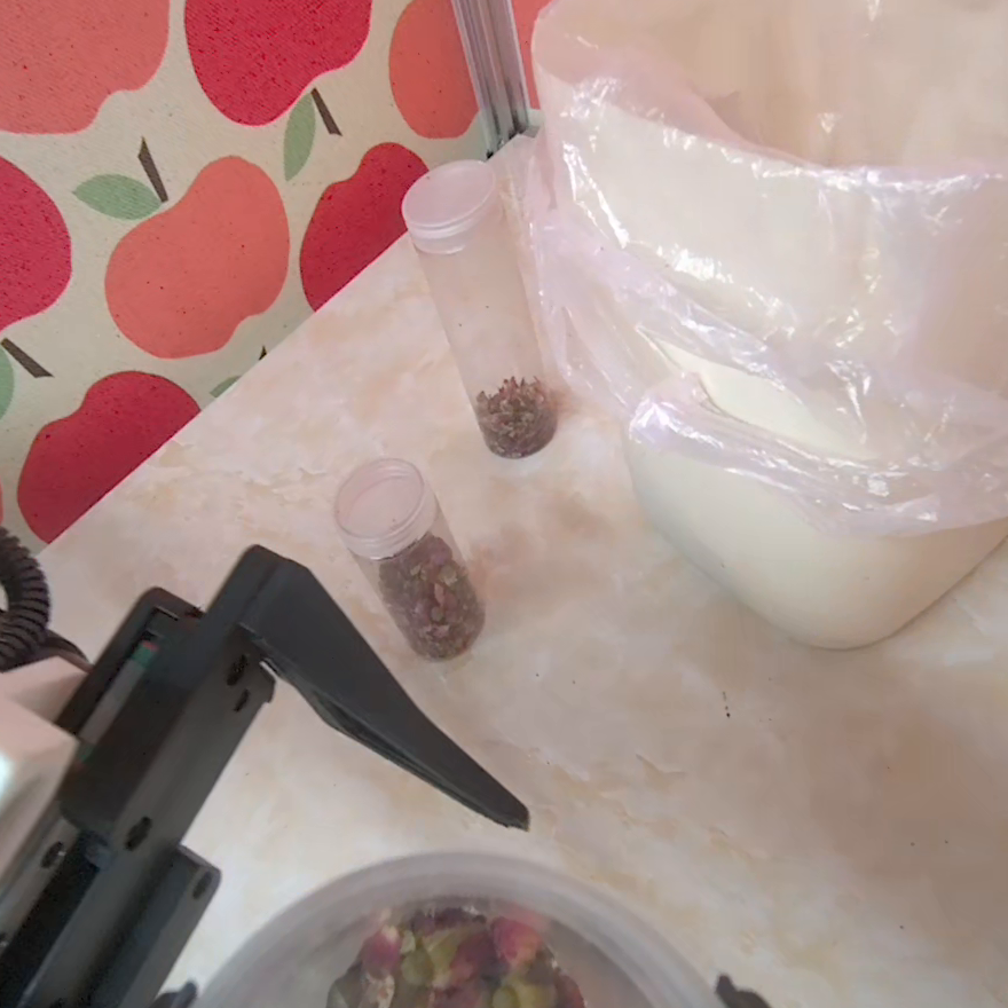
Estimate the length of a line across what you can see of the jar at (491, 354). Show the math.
Physical size ≈ 18.1 cm
Edges: (442, 165), (519, 457)
Size in the image = sqrt((519 - 442)^2 + (457 - 165)^2) = 302 px
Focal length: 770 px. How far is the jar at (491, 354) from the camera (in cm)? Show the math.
Distance = focal length * physical size / size in the image = 770 * 18.1 / 302 = 46.1 cm
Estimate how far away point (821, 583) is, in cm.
35.6
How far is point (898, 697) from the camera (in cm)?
39.1
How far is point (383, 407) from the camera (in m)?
0.63
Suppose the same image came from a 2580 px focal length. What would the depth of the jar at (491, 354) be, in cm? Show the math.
Distance = focal length * physical size / size in the image = 2580 * 18.1 / 302 = 154.6 cm
